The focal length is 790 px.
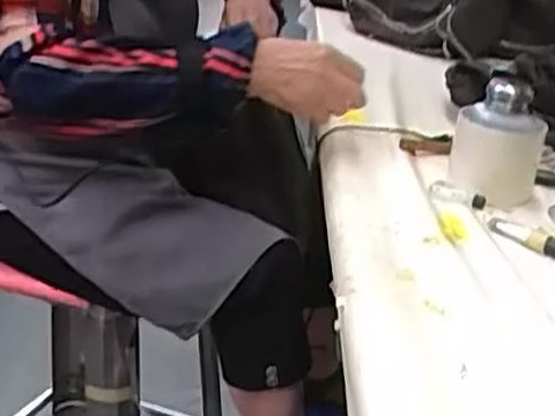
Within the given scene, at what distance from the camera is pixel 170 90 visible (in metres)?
0.764

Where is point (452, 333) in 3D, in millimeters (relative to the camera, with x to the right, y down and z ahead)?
(108, 78, 488)

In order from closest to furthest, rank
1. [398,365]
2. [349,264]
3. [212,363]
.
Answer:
[398,365] → [349,264] → [212,363]

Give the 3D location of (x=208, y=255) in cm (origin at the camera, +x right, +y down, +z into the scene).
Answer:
(-7.8, 5.4, 90.1)

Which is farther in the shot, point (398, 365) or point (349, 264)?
point (349, 264)

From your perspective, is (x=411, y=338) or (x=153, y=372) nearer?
(x=411, y=338)

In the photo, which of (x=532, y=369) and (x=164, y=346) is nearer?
(x=532, y=369)

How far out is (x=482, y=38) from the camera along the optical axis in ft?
4.291

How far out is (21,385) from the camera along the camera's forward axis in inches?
59.40

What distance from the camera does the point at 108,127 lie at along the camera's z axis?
0.783m

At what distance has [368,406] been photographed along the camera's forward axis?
42.0 centimetres

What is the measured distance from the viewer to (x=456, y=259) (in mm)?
588

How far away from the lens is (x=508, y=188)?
2.336 ft

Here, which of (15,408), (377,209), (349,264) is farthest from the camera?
(15,408)

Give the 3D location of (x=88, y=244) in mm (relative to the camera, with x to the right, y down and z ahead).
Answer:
(-226, 44, 957)

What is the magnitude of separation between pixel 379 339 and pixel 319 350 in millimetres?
638

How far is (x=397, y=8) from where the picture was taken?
139.8 cm

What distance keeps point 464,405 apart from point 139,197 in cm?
60.6

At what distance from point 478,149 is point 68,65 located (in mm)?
393

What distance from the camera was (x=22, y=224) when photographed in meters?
0.969

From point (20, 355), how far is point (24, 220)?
2.113 feet

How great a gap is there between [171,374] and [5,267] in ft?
2.076

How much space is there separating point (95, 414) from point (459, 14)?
101.5cm
